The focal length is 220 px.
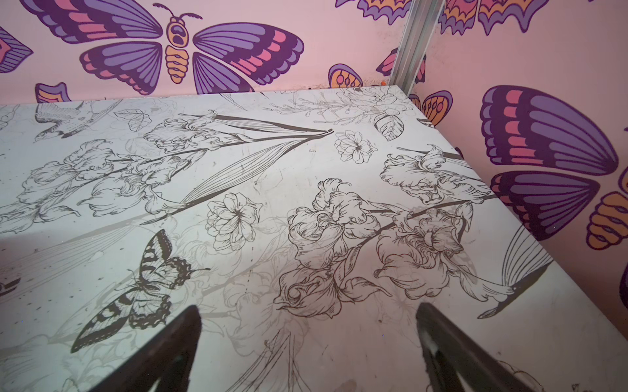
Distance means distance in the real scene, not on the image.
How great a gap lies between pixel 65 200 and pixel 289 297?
248 mm

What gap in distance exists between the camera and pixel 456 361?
0.071 metres

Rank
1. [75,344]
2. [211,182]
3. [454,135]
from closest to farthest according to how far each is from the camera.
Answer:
[75,344]
[211,182]
[454,135]

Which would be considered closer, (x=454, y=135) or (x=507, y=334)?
(x=507, y=334)

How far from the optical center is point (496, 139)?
294 mm

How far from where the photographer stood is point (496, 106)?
0.948 feet

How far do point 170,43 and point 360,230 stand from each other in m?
0.388

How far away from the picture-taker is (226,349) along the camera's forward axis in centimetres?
15.3

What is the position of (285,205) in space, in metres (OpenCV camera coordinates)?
(-0.025, 0.011, 0.234)

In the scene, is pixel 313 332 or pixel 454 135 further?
pixel 454 135

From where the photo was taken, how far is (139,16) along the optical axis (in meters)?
0.316

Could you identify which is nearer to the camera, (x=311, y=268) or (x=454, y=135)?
(x=311, y=268)

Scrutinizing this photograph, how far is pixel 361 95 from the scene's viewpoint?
395 mm

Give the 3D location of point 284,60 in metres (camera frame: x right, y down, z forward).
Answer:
(-0.045, -0.222, 0.391)

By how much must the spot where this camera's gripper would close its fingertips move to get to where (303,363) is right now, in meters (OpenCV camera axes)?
(-0.005, 0.057, 0.055)

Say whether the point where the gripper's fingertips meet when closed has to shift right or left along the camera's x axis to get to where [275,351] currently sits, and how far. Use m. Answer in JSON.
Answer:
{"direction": "left", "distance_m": 0.024}

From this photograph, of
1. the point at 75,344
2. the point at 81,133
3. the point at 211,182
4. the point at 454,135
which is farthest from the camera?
the point at 454,135

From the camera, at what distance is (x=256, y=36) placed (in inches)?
14.24

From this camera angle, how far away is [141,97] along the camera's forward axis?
37.2 centimetres

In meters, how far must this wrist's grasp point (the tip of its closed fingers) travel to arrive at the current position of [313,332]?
0.080

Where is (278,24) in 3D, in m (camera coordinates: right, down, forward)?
(-0.050, -0.258, 0.359)

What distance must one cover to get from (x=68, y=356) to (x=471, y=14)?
538 millimetres

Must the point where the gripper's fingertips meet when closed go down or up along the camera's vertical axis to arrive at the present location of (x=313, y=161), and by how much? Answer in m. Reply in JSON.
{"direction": "up", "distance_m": 0.090}

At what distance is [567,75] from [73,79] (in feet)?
2.098

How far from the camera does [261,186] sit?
250 mm

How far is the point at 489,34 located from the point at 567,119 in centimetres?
14.3

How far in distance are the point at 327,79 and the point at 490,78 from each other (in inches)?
10.00
